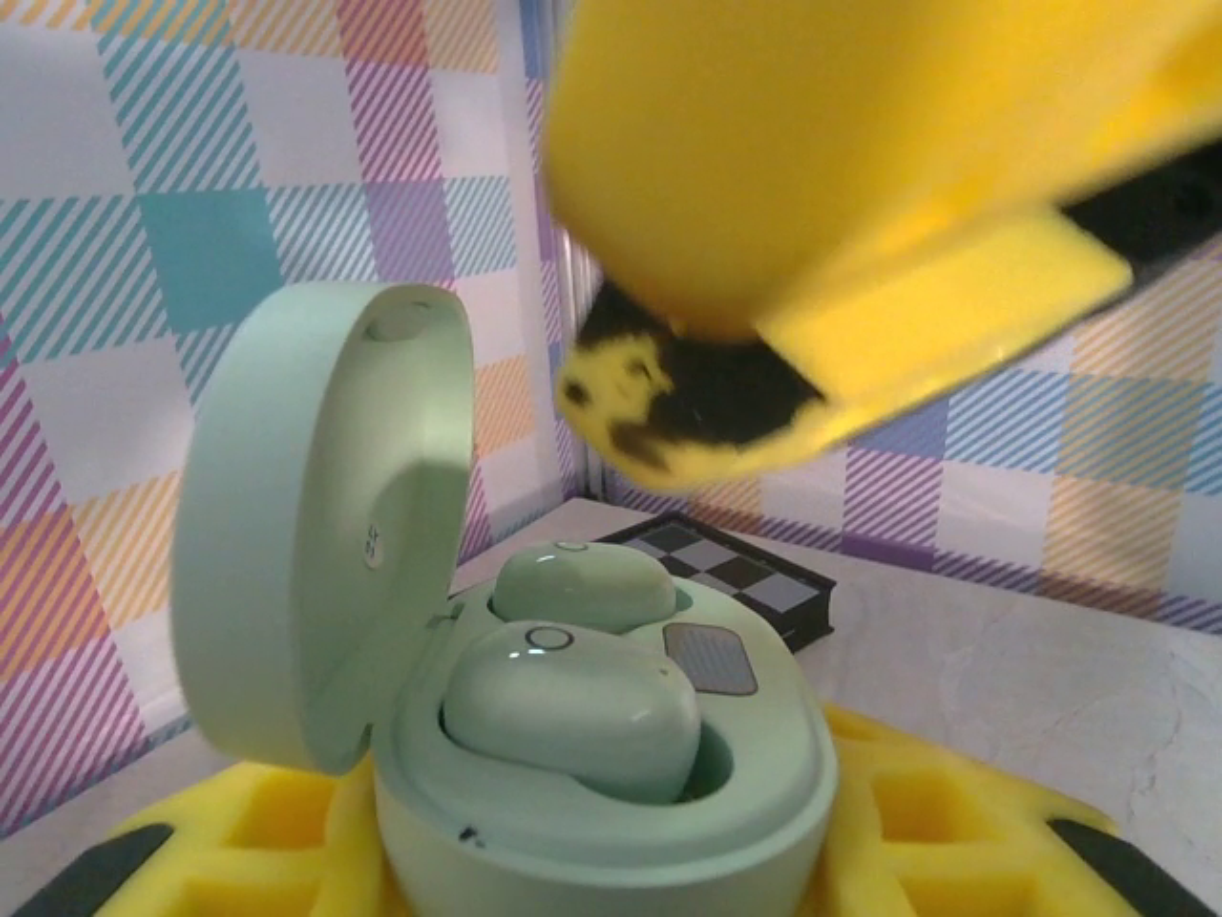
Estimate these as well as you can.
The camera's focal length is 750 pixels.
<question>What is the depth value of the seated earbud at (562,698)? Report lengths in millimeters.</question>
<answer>58</answer>
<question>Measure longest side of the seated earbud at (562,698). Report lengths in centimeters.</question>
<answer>2.1</answer>
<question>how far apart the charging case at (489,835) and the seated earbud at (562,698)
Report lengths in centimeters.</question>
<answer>1.2</answer>
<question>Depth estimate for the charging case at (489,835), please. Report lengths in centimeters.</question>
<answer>4.9</answer>
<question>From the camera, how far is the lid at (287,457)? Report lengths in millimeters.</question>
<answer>44</answer>
